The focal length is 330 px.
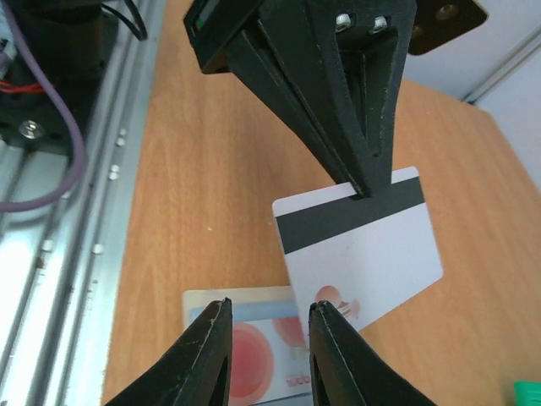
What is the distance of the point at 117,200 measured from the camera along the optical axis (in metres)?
0.268

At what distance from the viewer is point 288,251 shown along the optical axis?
0.110m

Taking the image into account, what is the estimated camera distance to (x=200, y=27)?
136mm

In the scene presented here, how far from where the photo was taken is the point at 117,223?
25.8 cm

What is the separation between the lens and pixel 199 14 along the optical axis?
5.27 inches

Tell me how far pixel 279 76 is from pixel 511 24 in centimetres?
76.1

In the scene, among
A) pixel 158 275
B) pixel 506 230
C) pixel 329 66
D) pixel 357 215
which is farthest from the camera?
pixel 506 230

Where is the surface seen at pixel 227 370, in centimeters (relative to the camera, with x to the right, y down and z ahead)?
(-1.1, 4.8, 9.3)

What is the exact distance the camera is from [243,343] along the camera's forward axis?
238 millimetres

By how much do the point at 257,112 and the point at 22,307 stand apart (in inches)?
11.58

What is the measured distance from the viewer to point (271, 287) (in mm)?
281

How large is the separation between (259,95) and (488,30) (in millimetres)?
737

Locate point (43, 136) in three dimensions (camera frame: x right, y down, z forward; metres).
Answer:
(-0.175, -0.050, 0.257)

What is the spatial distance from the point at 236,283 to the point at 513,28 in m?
0.752

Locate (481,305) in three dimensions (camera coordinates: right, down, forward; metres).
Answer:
(0.247, 0.122, 0.380)

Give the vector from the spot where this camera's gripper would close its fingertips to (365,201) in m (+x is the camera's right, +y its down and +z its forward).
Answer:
(0.038, -0.033, 0.036)

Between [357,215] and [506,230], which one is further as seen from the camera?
[506,230]

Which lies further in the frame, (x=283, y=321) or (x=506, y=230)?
(x=506, y=230)

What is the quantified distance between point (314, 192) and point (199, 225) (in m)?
0.184

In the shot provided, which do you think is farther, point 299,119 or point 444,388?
point 444,388

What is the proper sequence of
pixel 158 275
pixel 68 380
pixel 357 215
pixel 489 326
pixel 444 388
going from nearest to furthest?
pixel 357 215
pixel 68 380
pixel 158 275
pixel 444 388
pixel 489 326

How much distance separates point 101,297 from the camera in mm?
227

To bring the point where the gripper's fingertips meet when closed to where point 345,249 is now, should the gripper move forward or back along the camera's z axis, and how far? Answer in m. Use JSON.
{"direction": "forward", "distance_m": 0.026}

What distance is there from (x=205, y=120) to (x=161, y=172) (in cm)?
8.8

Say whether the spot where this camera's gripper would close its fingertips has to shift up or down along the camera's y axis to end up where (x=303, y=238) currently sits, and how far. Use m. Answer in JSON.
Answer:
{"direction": "up", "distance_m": 0.021}

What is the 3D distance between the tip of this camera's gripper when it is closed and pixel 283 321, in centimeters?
17.5

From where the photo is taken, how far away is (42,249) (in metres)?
0.225
